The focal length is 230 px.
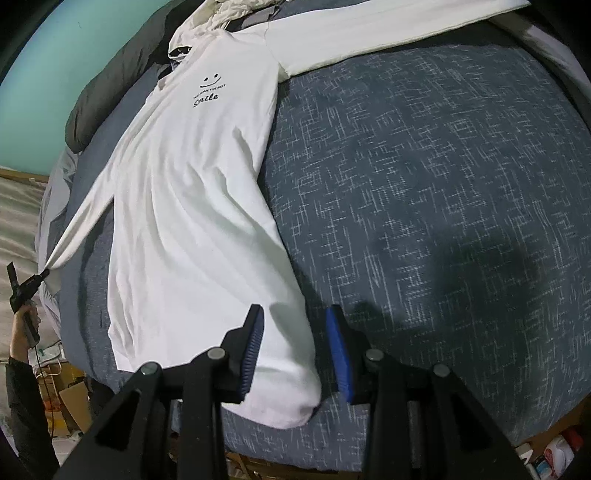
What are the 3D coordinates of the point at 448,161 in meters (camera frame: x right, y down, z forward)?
(0.103, -0.063, 0.119)

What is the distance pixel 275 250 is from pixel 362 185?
79 millimetres

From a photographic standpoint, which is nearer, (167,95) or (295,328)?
(295,328)

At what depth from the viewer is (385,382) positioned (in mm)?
61

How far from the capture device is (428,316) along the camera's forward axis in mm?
112

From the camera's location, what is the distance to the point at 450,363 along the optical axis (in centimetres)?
9.8

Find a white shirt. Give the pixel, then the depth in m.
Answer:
(192,207), 0.222 m

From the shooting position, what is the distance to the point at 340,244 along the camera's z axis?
149 millimetres

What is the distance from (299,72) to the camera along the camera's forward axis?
0.633ft

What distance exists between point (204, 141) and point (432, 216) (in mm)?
251

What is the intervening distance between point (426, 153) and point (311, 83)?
145 millimetres

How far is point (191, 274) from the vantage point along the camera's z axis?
0.685 ft

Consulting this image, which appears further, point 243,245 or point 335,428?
point 243,245

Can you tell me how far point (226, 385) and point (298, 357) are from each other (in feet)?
0.237

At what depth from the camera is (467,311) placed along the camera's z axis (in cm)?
10.0

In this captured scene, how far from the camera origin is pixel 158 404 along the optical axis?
5.2cm

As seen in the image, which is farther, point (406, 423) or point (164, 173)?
point (164, 173)

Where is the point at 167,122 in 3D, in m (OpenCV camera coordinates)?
(-0.213, -0.220, 0.287)
